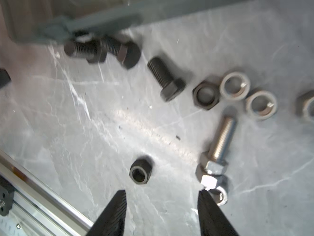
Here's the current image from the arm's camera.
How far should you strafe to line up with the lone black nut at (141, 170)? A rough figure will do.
2 centimetres to the left
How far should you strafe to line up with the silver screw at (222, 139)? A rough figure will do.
6 centimetres to the right
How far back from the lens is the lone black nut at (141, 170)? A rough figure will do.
18 centimetres
